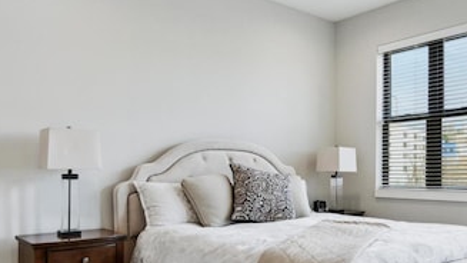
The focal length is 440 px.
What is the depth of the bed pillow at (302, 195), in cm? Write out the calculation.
Edges: (295, 174), (304, 217)
Real span ≈ 37.3 cm
Span in the image = sqrt((304 - 295)^2 + (217 - 174)^2) = 44 px
Distance from the camera = focal length * real span / span in the image = 440 * 37.3 / 44 = 373.0 cm
